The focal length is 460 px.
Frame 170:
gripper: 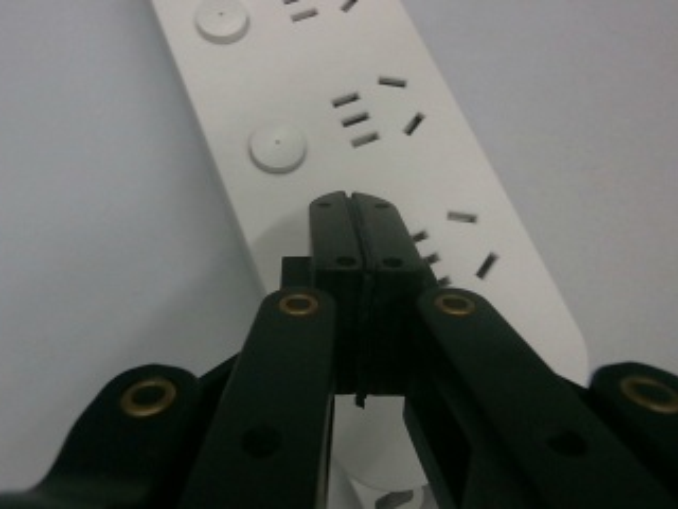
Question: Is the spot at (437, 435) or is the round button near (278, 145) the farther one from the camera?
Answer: the round button near (278, 145)

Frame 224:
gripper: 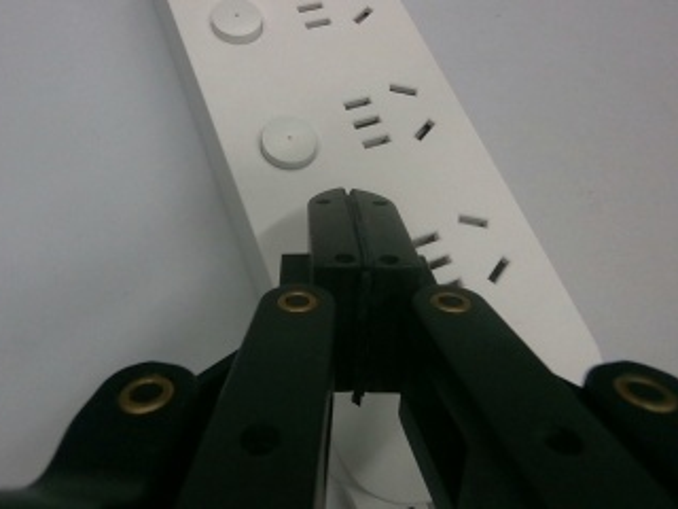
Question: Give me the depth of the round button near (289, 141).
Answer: 0.116 m

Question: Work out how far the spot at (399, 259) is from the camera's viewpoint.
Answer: 0.081 m

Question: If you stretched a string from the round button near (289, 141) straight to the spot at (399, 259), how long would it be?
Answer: 0.051 m

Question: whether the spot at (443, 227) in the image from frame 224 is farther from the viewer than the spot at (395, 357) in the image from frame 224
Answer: yes

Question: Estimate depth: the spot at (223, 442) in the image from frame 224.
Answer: 0.050 m

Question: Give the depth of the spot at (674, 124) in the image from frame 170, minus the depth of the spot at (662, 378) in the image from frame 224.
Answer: 0.105 m

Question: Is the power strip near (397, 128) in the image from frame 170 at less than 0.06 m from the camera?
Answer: no

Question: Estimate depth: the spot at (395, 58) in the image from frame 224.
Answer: 0.133 m

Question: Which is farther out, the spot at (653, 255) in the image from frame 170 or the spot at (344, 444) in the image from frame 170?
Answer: the spot at (653, 255) in the image from frame 170

